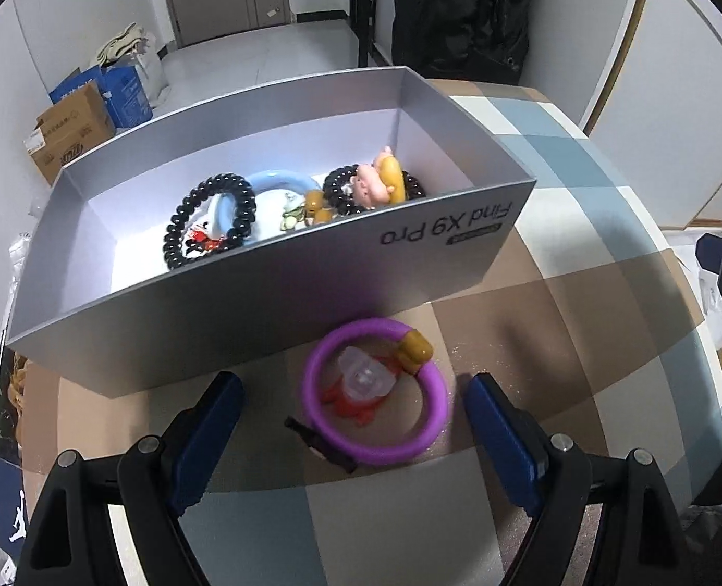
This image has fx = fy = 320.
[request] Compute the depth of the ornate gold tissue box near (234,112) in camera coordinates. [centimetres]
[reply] Ornate gold tissue box not found.
[request] which one closer to camera, the spot at (468,301) or the spot at (326,269)?
[reply] spot at (326,269)
[request] Where in the image do you see any box, and how far from the camera (in centimetres)?
[reply] (271,273), 8.0 cm
